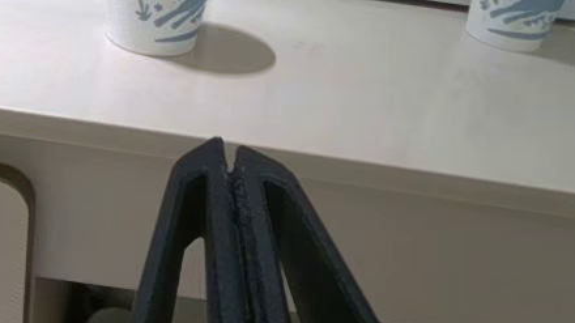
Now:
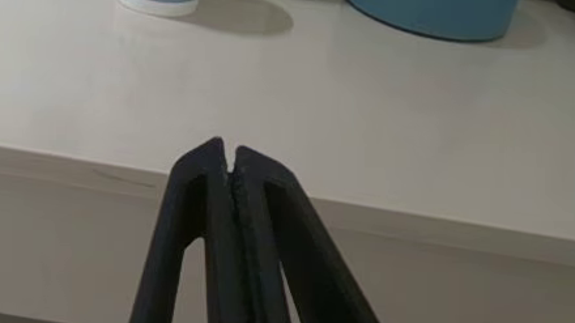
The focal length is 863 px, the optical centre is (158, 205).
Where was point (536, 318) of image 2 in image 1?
out of view
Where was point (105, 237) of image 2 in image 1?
out of view
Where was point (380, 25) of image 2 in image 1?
out of view
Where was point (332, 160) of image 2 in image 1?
out of view
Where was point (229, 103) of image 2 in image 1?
out of view
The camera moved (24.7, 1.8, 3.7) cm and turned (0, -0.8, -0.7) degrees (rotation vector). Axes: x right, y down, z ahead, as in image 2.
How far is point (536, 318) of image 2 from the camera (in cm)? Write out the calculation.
Same point in image 1: out of view, so can't triangulate
Estimated depth ≈ 41.1 cm
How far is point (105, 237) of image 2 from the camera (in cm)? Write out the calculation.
Same point in image 1: out of view, so can't triangulate
Estimated depth ≈ 40.1 cm
